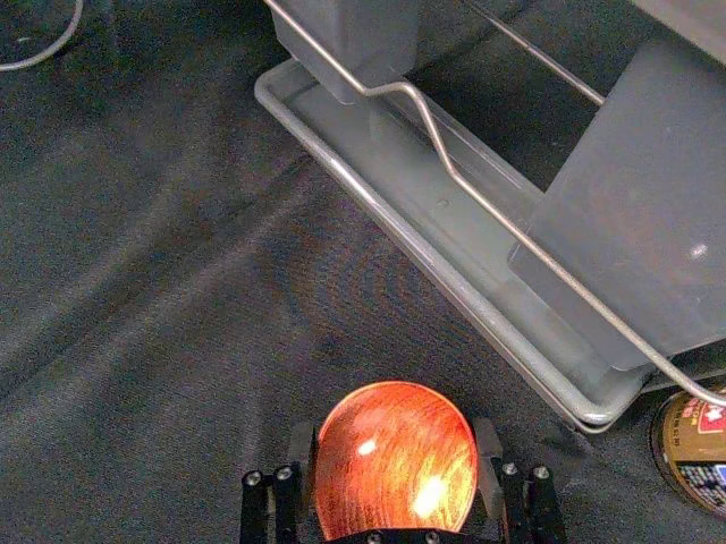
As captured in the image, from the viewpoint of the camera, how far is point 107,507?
182mm

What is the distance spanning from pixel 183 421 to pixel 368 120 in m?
0.169

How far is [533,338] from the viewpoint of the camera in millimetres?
190

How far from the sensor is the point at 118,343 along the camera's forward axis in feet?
0.672

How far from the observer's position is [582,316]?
0.512 ft

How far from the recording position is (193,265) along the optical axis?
0.714ft

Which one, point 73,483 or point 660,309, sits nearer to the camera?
point 660,309

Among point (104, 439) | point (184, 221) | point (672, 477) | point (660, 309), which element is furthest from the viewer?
point (184, 221)

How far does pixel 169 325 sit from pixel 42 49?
0.672 feet

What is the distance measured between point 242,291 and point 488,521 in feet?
0.471

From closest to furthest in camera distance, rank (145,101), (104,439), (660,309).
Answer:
(660,309) → (104,439) → (145,101)

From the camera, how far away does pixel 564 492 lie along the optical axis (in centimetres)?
18.0

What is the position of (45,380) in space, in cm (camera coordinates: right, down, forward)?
(-14.3, 4.9, 20.0)

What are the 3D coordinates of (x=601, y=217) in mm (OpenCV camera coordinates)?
(68, -16, 127)

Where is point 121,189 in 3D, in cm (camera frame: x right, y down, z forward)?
(-12.7, -4.4, 23.5)

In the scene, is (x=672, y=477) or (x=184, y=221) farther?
(x=184, y=221)

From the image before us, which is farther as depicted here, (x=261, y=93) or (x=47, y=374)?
(x=261, y=93)

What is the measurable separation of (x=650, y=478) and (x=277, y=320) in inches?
6.72

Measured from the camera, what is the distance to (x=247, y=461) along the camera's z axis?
18.7 cm

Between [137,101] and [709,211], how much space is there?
10.81 inches

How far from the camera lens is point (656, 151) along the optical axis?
0.332 ft

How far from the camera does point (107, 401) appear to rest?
0.643 feet

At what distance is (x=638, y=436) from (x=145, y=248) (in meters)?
0.241
